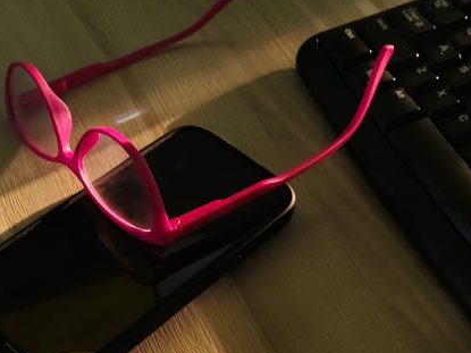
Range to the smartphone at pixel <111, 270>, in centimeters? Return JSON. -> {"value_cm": 54.4}
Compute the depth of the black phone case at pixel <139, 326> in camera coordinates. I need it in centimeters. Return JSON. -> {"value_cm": 52.7}
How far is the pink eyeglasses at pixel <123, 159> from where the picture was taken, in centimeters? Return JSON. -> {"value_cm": 59.3}
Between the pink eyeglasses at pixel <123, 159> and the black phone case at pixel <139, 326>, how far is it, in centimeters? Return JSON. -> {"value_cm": 10.4}
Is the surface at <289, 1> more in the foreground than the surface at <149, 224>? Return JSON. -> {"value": false}
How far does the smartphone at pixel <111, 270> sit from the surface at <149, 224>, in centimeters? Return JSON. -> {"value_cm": 3.1}
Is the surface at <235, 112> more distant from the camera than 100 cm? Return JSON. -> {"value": false}
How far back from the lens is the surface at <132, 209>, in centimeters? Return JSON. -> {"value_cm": 56.6}
